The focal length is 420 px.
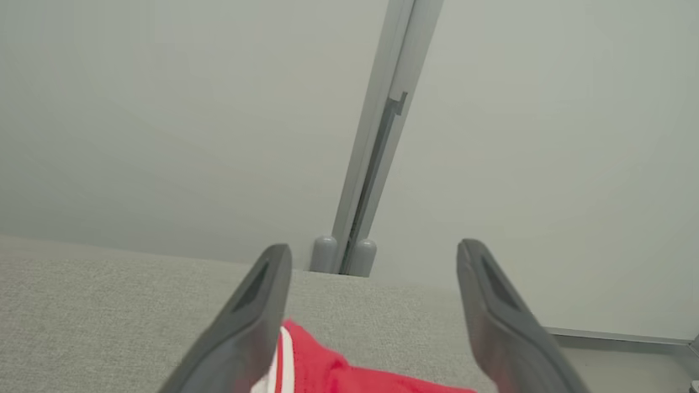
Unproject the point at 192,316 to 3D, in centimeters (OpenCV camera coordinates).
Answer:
(-11.9, 9.2, 32.5)

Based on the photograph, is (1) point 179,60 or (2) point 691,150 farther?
(2) point 691,150

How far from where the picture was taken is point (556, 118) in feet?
2.051

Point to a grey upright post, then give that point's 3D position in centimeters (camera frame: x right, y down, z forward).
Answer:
[378,135], at (4.5, -9.3, 62.7)

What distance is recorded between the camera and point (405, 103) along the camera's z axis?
60.1cm

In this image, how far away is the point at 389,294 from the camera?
0.415 metres

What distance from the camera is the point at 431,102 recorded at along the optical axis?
60.5cm

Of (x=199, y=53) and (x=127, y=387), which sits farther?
(x=199, y=53)

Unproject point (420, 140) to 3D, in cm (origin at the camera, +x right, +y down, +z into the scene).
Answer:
(10.9, -8.6, 63.5)

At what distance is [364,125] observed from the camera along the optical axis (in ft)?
2.006

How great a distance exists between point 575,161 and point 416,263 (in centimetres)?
32.1

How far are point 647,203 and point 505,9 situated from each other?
44.7 centimetres

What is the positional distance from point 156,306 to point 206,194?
1.070 feet

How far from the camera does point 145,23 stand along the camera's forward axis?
50.4 cm

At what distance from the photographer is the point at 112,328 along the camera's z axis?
0.300 m

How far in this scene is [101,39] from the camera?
508mm

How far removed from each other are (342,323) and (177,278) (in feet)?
0.477

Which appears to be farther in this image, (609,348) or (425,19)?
(609,348)
